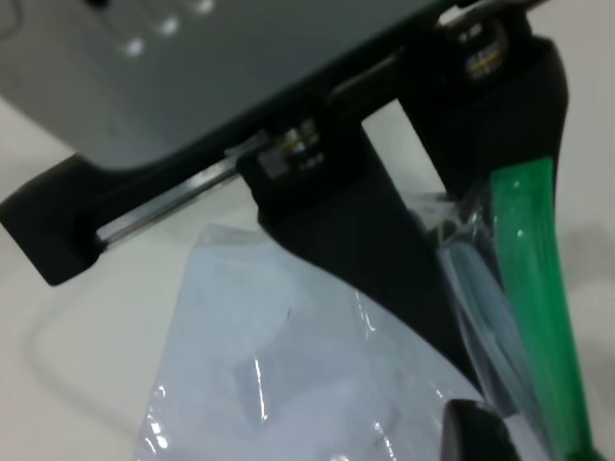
(1) Which is closer to where the photo was taken from, the spot at 365,447 or the spot at 176,324?
Solution: The spot at 365,447.
(2) Depth reading at the spot at 69,329? Measure in millimetres.
Solution: Around 308 mm.
(3) Depth estimate for the spot at 58,242, please. Measure in millimetres.
Solution: Around 126 mm.
(4) Work out how far the spot at 230,231 is from the camera's viewpoint. Measure in millimetres.
Solution: Around 315 mm.
(5) What's the z-distance of the spot at 129,384 from the camera? Measure in millimetres.
Solution: Around 289 mm.
(6) Between the spot at 58,242 and the spot at 576,260, what's the distance? Measure in millimetres.
Solution: Around 209 mm.
(7) please estimate depth for the spot at 576,260
Measure in millimetres.
Solution: Around 276 mm.
